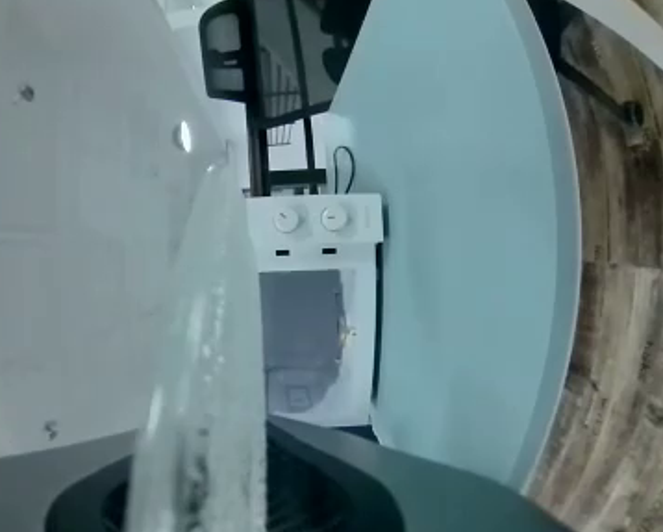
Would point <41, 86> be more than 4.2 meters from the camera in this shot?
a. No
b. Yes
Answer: a
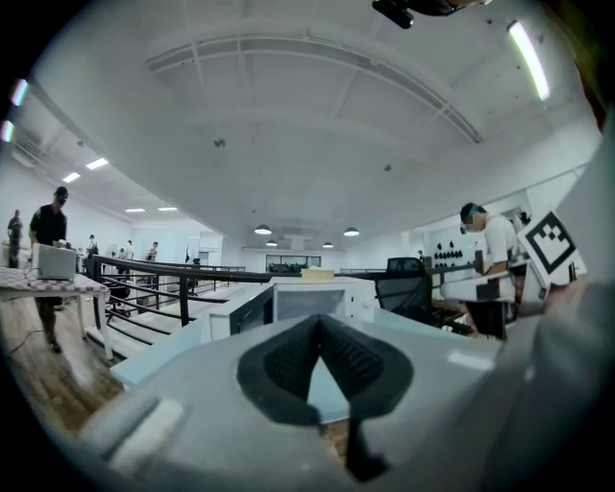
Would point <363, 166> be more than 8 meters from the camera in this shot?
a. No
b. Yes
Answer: a
